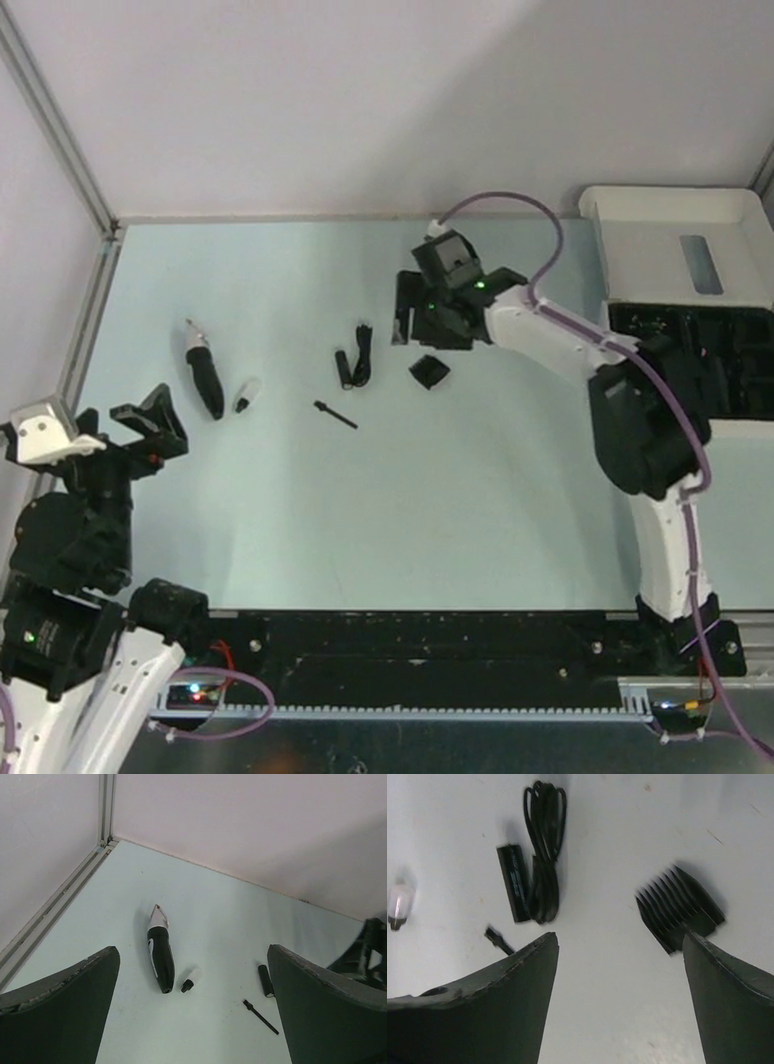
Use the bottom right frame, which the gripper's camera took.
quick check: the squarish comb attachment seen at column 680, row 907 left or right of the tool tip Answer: right
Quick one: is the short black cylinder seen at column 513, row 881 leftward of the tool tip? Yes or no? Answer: yes
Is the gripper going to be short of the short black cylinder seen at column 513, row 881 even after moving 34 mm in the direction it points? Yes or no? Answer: yes
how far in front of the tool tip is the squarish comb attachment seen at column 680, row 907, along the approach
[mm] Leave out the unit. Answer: 46
